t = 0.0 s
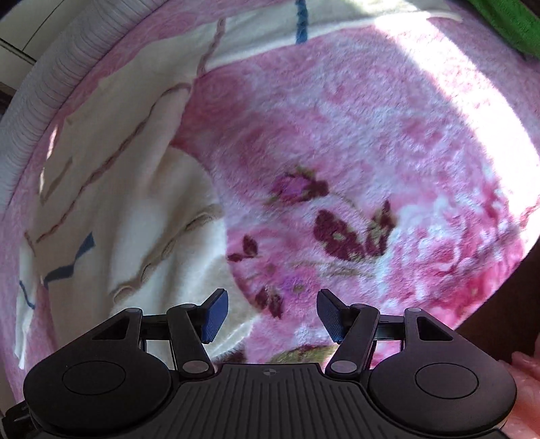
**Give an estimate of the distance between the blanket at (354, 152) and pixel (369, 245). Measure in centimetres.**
around 7.6cm

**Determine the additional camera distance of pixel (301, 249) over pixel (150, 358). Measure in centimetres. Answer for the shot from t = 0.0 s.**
around 13.1cm

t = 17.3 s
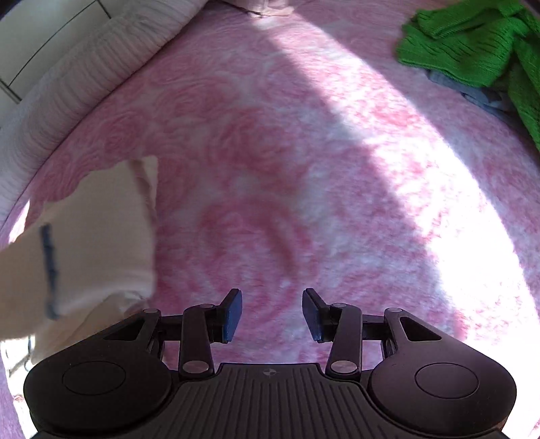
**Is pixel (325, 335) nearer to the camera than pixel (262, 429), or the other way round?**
pixel (262, 429)

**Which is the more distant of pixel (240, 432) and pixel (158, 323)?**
pixel (158, 323)

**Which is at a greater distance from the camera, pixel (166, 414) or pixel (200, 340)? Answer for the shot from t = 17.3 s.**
pixel (200, 340)

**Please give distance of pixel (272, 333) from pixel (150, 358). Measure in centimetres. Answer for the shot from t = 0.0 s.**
around 14.4cm

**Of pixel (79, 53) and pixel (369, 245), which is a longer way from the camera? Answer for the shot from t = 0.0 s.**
pixel (79, 53)

